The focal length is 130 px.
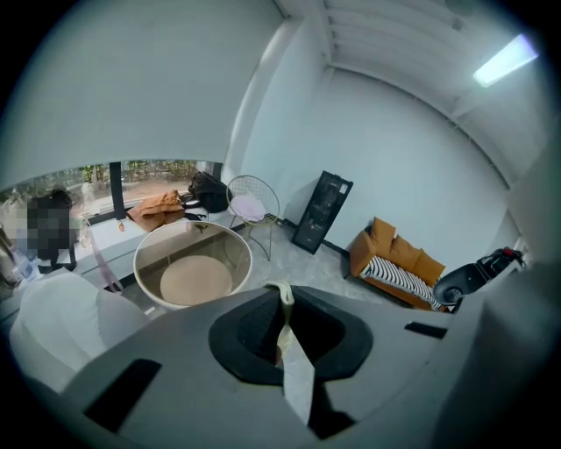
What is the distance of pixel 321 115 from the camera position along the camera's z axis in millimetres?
1515

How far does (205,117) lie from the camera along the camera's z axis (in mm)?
733

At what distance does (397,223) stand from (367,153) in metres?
1.066

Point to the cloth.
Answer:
[287, 304]

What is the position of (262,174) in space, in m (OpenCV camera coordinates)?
(-0.228, -0.571, 1.458)

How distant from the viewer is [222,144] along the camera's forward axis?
100.7 centimetres

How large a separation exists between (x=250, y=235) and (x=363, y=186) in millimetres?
1654

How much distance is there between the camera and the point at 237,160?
3.644 feet

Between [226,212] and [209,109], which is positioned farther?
[226,212]

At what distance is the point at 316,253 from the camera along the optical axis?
178.9cm

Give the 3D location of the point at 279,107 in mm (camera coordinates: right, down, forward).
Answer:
(-31, -1147, 1056)

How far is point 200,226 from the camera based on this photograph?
0.823 m

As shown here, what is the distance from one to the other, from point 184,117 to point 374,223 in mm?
2270

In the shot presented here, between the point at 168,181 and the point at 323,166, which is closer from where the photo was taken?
the point at 168,181

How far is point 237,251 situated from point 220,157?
0.867 m

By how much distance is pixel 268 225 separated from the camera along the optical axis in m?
2.022

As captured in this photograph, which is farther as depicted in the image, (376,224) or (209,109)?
(376,224)

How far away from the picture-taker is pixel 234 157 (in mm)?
1114
